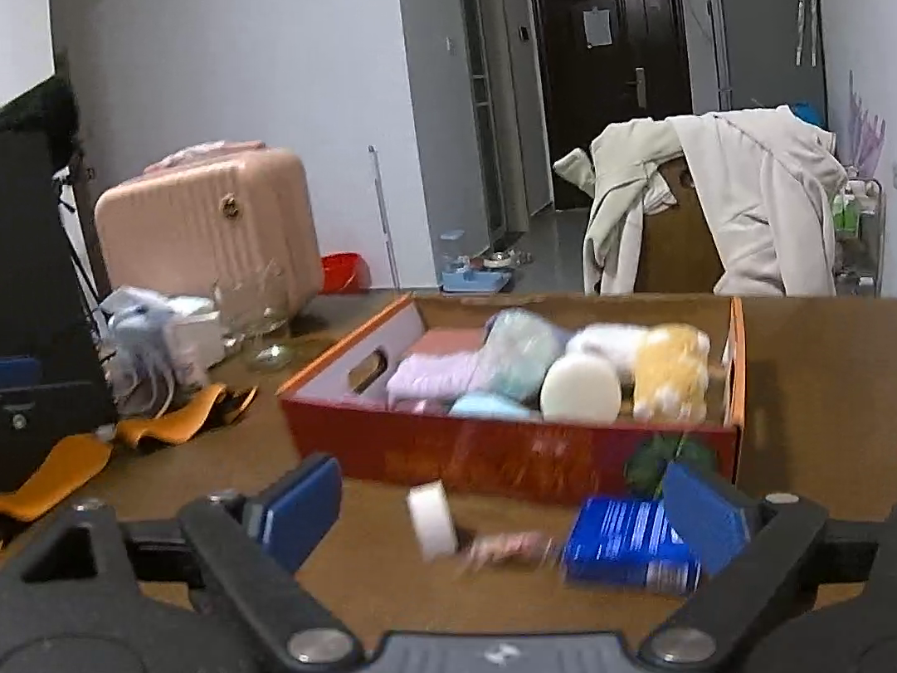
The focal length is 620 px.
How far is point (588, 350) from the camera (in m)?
0.51
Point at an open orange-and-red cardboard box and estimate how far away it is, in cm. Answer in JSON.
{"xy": [503, 451], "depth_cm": 39.0}
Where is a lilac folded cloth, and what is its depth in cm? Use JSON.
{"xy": [431, 375], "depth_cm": 51.9}
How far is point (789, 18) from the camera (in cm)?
256.3
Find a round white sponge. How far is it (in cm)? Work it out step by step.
Position in the image: (579, 387)
Edge pixels: (542, 385), (622, 389)
Apparent size = √((622 − 542)² + (389 − 385)²) = 80 px
Real size ≈ 6.0 cm
Depth = focal length × real size / apparent size = 620 × 6.0 / 80 = 46.5 cm
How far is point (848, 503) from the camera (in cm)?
34.9
